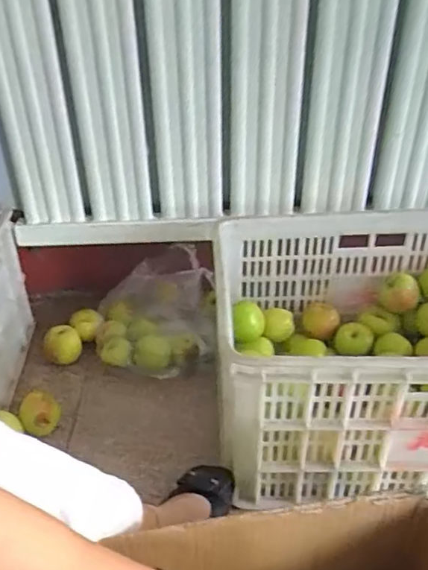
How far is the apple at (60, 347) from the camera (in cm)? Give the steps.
Opposite edges: (62, 325), (62, 365)
Real size ≈ 8.0 cm
Size in pixels = 365 − 325 = 40 px
Focal length ≈ 530 px
Distance = focal length × real size / size in pixels = 530 × 8.0 / 40 = 106.0 cm
